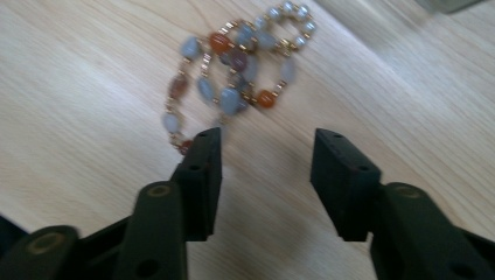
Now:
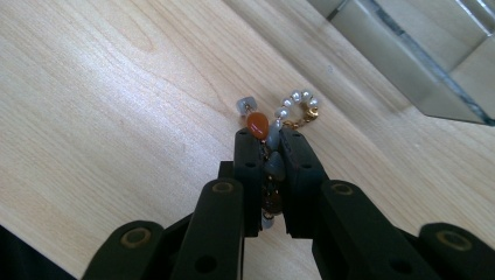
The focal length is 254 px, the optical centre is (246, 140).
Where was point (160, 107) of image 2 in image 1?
[141, 41]
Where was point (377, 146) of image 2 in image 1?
[392, 67]
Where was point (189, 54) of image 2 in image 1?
out of view
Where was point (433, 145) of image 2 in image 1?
[458, 61]
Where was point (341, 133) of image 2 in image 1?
[349, 55]
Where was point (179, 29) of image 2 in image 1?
out of view
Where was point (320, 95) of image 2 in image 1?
[322, 11]
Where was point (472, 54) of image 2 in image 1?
out of view
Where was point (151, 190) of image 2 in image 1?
[136, 140]
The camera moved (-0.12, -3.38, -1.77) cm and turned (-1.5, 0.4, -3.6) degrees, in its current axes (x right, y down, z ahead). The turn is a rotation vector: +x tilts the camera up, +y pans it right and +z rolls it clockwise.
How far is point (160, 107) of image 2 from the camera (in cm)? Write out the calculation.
Same point in image 1: (141, 41)
Lens distortion: small
Without the rotation = (141, 41) rotated by (1.5, -0.4, 3.6) degrees = (144, 26)
Parallax in y = 26 - 107 = -81 px
Pixels from centre = 26 - 140 = -114 px
Depth = (focal length * move down - pixels from centre * move ahead) / parallax = (254 * (-3.38) - (-114) * (-1.77)) / (-81) = (-858.52 - 201.78) / (-81) = -1060.3 / (-81) = 13.1 cm
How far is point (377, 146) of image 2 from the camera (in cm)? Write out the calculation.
Same point in image 1: (392, 67)
Lens distortion: small
Without the rotation = (392, 67) rotated by (1.5, -0.4, 3.6) degrees = (395, 69)
Parallax in y = 69 - 146 = -77 px
Pixels from centre = 69 - 140 = -71 px
Depth = (focal length * move down - pixels from centre * move ahead) / parallax = (254 * (-3.38) - (-71) * (-1.77)) / (-77) = (-858.52 - 125.67) / (-77) = -984.19 / (-77) = 12.8 cm
